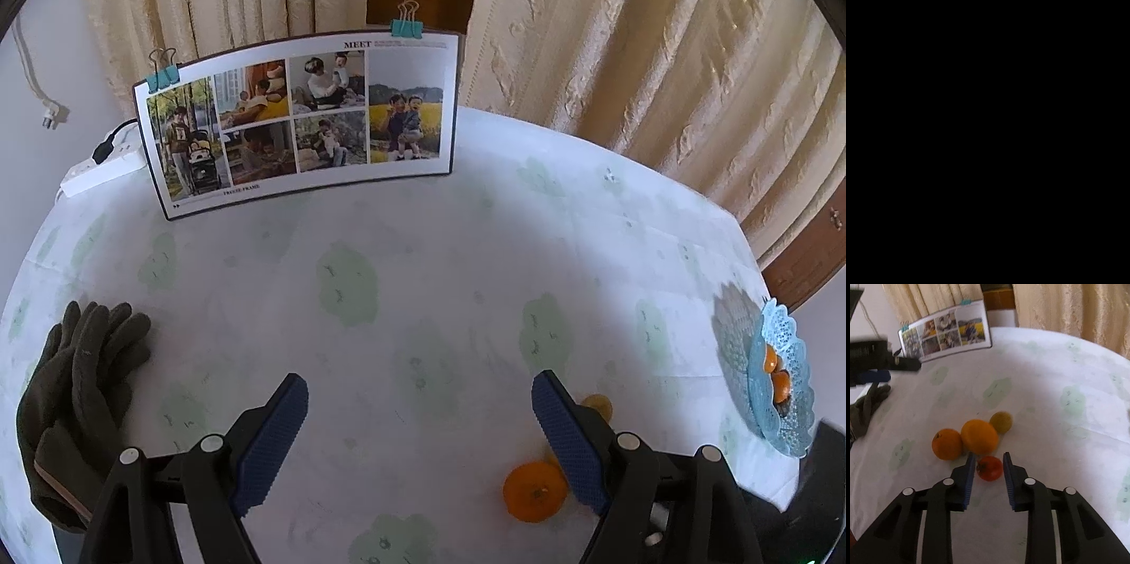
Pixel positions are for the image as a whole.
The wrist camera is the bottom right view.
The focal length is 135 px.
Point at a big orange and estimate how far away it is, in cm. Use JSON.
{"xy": [979, 436], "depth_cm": 13.9}
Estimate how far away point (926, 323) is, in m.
0.281
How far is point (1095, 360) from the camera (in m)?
0.225
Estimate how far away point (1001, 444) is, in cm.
16.1
